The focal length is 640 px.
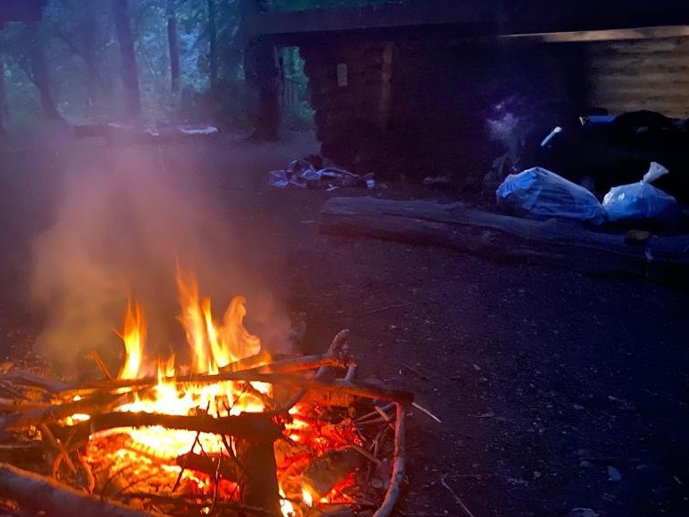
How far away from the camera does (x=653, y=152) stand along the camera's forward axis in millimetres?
7527

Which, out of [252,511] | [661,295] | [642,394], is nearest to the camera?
[252,511]

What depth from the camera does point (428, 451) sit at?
3.33m

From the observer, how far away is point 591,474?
3.21 metres

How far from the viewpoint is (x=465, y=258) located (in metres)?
6.14

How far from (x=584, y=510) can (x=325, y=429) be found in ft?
4.12

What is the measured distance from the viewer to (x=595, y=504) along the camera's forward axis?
9.85ft

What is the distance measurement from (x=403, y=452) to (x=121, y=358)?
1878mm

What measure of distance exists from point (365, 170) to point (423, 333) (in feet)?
19.0

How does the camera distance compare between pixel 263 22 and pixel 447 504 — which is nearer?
pixel 447 504

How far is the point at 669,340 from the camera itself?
4.64m

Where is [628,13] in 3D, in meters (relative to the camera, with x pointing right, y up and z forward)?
(3.23, 2.80, 7.53)

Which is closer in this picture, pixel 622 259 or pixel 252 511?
pixel 252 511

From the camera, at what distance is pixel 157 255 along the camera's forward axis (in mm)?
6189

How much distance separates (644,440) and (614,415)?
24cm

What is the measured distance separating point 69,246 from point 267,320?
3229 millimetres

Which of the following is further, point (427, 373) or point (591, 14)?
point (591, 14)

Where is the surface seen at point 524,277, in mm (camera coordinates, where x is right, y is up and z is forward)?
(1562, -163, 5666)

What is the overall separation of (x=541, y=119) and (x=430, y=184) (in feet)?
5.84

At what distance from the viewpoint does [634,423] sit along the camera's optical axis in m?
3.67

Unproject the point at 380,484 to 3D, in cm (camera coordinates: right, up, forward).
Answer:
(17, -106, 298)

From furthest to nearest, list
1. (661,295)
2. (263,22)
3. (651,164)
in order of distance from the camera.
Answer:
(263,22) > (651,164) > (661,295)

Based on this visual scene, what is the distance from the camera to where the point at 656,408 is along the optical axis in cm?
383
